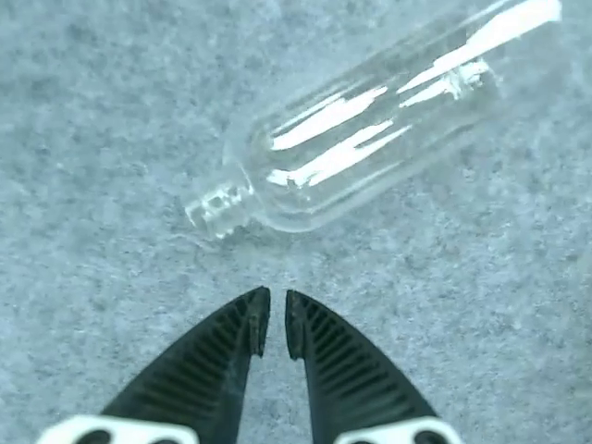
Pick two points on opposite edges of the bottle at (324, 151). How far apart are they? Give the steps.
Physical span ≈ 14.2 cm
Endpoints: (193, 223), (556, 25)
Span in pixels = √((556 - 193)² + (223 - 25)²) = 413 px
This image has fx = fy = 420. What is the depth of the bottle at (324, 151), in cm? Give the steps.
Depth = focal length × physical span / span in pixels = 420 × 14.2 / 413 = 14.4 cm
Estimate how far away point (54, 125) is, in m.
0.126
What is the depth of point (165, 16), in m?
0.123
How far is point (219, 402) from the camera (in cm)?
8.4
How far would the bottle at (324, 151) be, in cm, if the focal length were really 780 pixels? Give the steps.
Depth = focal length × physical span / span in pixels = 780 × 14.2 / 413 = 26.8 cm
